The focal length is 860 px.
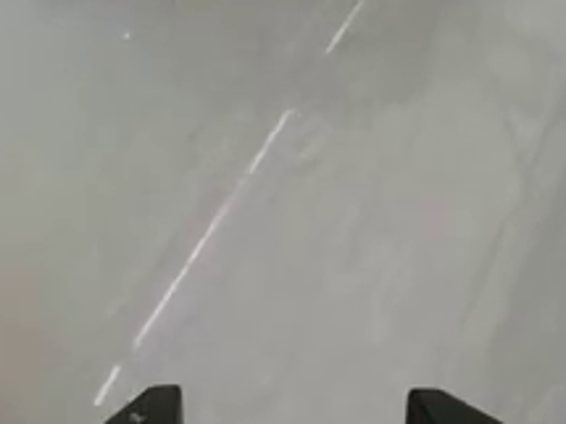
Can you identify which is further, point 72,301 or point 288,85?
point 288,85

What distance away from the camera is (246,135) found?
15.99 inches

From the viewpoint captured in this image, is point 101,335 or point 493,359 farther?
point 493,359

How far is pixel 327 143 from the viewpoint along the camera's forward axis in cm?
41.4

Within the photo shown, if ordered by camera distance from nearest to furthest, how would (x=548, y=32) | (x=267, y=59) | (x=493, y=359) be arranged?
(x=493, y=359)
(x=267, y=59)
(x=548, y=32)

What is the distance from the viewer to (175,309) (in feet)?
1.171

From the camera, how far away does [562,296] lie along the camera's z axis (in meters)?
0.399

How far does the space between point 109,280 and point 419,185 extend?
0.507ft

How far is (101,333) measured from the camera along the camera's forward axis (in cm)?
34.5

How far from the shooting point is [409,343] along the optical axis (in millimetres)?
372

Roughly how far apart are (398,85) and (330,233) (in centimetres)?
9.5

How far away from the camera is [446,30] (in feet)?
1.523

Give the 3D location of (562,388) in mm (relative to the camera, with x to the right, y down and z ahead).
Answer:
(121, 77, 376)

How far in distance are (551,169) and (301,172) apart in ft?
0.418

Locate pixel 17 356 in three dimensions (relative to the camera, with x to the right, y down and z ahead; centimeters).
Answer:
(-10.7, 5.8, 33.3)

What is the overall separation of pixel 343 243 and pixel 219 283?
0.200 feet

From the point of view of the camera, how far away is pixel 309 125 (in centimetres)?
41.7

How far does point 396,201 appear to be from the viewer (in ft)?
1.331

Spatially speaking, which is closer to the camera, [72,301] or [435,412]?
[435,412]

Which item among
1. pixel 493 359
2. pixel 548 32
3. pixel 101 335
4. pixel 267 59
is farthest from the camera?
pixel 548 32

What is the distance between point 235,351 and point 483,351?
110mm

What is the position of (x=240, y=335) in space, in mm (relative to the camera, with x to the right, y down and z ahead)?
(-18, 52, 357)

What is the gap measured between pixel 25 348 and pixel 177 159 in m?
0.112
